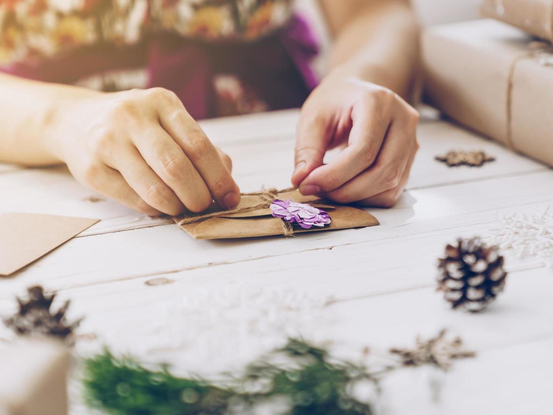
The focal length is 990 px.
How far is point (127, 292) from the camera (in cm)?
56.4
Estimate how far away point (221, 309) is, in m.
0.539
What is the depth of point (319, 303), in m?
0.545
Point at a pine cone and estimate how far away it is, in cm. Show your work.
Position in the image: (470, 274)
Endpoints: (465, 308), (477, 238)
Size in pixels = sqrt((477 - 465)^2 + (308 - 238)^2) = 71 px
True size ≈ 3.8 cm
Depth = focal length * true size / size in pixels = 990 * 3.8 / 71 = 53.0 cm
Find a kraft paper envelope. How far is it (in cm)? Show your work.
Position in the image: (263, 218)
Endpoints: (176, 222), (370, 214)
Size in pixels = sqrt((370 - 176)^2 + (222 - 214)^2) = 194 px
True size ≈ 12.4 cm
Depth = focal length * true size / size in pixels = 990 * 12.4 / 194 = 63.3 cm
